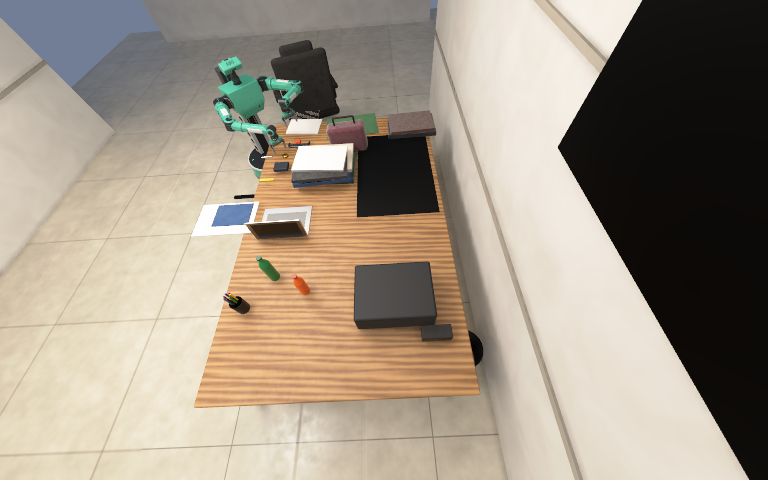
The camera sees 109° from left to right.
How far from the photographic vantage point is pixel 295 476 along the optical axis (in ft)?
6.365

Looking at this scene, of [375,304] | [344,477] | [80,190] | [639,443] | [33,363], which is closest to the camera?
[639,443]

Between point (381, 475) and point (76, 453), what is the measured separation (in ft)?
7.612

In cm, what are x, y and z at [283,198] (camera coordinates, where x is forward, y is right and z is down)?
(235.2, -86.0, -35.5)

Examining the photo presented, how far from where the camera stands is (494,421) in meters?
2.049

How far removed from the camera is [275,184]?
2448mm

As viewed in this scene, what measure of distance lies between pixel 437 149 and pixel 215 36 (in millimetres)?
5967

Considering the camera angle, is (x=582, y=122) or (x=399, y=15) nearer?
(x=582, y=122)

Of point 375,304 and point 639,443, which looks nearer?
point 639,443

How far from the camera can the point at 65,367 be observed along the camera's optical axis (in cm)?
243.1

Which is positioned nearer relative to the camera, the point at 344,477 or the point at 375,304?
the point at 375,304

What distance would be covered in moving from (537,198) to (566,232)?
0.844 feet

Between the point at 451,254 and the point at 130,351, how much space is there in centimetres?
295.3

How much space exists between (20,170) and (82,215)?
29.07 inches

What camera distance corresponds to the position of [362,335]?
169.7cm

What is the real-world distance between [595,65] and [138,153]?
5.345m

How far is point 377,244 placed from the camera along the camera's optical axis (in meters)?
2.049

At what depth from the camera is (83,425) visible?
7.156 ft

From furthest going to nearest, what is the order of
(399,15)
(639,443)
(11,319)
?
(399,15) → (11,319) → (639,443)

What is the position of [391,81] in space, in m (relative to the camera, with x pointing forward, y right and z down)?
(4.709, 0.129, -2.716)

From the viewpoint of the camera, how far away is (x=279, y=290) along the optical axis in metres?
1.891

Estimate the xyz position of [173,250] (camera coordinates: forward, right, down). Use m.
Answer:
(3.049, -2.336, 0.117)

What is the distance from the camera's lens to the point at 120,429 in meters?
2.153
